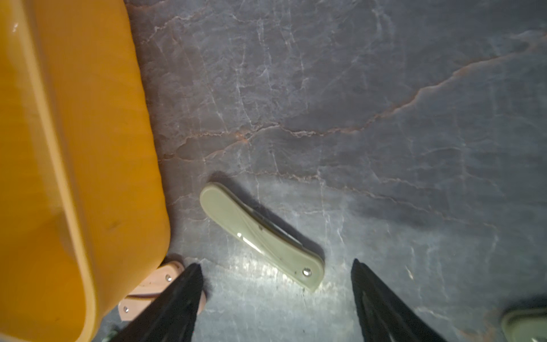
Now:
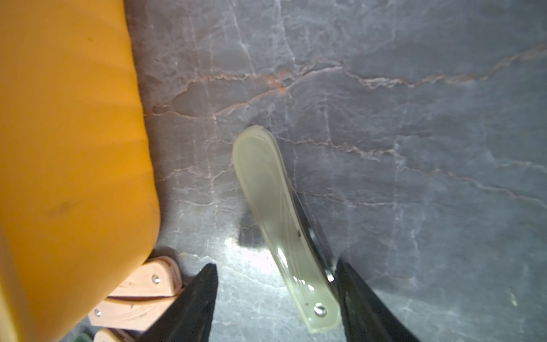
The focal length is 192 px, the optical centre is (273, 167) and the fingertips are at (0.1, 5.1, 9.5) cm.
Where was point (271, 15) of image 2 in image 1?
[234, 96]
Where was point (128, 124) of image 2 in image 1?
[148, 169]
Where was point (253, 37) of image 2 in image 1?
[225, 109]
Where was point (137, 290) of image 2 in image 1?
[155, 288]
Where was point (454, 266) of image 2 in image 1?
[368, 253]
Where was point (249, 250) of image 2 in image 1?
[233, 251]
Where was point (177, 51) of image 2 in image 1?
[178, 119]
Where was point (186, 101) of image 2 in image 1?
[185, 150]
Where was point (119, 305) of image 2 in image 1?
[142, 301]
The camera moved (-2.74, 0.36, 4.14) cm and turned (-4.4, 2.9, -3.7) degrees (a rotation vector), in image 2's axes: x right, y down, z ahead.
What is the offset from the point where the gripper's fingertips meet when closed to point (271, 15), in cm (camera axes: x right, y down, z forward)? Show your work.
In image 1: (234, 96)
Lens distortion: small
Without the rotation = (234, 96) rotated by (4.4, -2.9, 3.7) degrees = (228, 75)
Shift in y = 75 - 15 = 60 px
Pixels from centre = 75 - 167 = -92 px
Depth = (focal length * move down - pixels from centre * move ahead) / shift = (192 * 0.36 - (-92) * 4.14) / 60 = (69.12 - (-380.88)) / 60 = 450 / 60 = 7.5 cm
Right of the camera ~ -0.1 cm
Down from the camera ~ -5.5 cm
Offset = (right, down, depth) - fingertips = (-0.1, -5.5, 7.5) - (0.1, 5.1, 9.5) = (-0.2, -10.6, -2.0) cm
Between the fingers? no
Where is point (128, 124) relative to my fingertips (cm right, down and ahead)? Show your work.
In image 1: (148, 169)
Lens distortion: small, but non-square pixels can throw off triangulation
Estimated depth ~ 8.8 cm
Right of the camera ~ -6.7 cm
Down from the camera ~ -1.8 cm
Offset = (right, down, depth) - fingertips = (-6.7, -1.8, 8.8) - (0.1, 5.1, 9.5) = (-6.8, -6.9, -0.7) cm
Between the fingers? no
